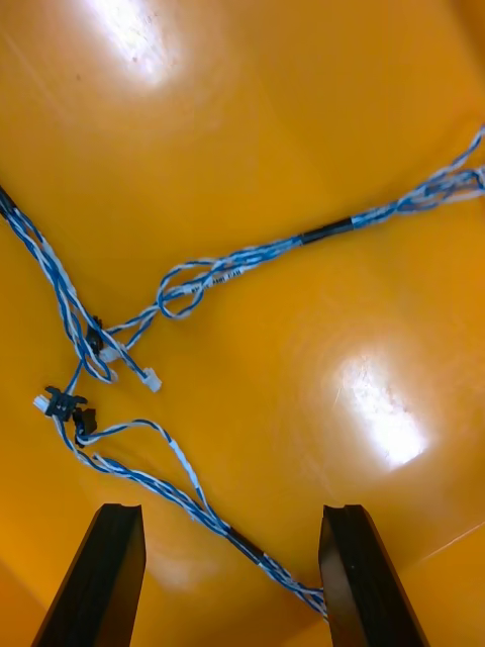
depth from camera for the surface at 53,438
roughly 158 millimeters
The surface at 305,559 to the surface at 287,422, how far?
roughly 66 millimeters
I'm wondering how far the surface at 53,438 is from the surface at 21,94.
roughly 127 millimeters
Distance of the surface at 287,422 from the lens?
roughly 163 millimeters
